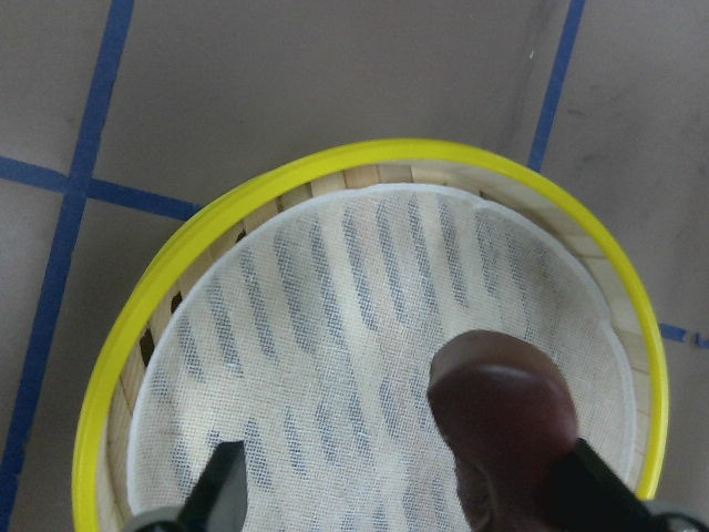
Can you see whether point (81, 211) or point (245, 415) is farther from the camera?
Point (81, 211)
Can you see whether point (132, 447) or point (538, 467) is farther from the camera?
Point (132, 447)
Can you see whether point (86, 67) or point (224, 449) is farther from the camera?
Point (86, 67)
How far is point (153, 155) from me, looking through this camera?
Around 26.0 cm
